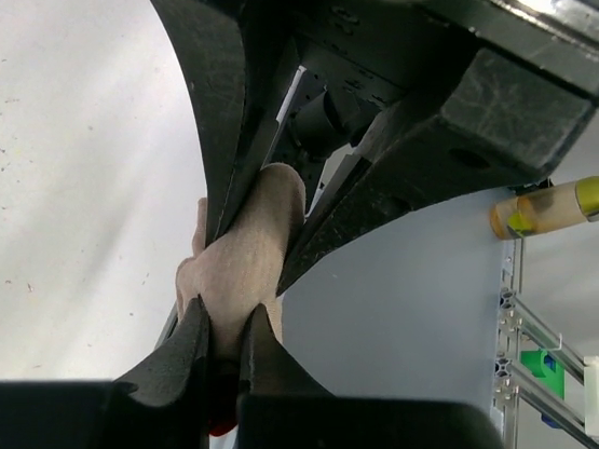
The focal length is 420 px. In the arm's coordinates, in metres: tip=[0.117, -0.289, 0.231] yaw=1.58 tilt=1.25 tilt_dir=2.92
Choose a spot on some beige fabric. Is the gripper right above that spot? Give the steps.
Beige fabric: pixel (233, 274)
Where the gripper would land: (84, 353)
Error right in the image ≈ -0.010 m (measured parallel to the ground, though from here the point appears right of the landing spot)
Error up in the image ≈ 0.008 m
Image right, in the arm's axes = (cos(yaw), sin(yaw)) = (cos(1.58), sin(1.58)) = (-0.009, 1.000)
Image up, in the arm's axes = (-sin(yaw), cos(yaw)) = (-1.000, -0.009)
Move = error right × image right + error up × image up = -0.010 × (-0.009, 1.000) + 0.008 × (-1.000, -0.009) = (-0.008, -0.010) m
New position = tip + move = (0.117, -0.289) + (-0.008, -0.010) = (0.109, -0.299) m
Distance to move = √((-0.008)² + (-0.010)²) = 0.013 m
Lined up (within 0.02 m)? 0.013 < 0.02, so yes
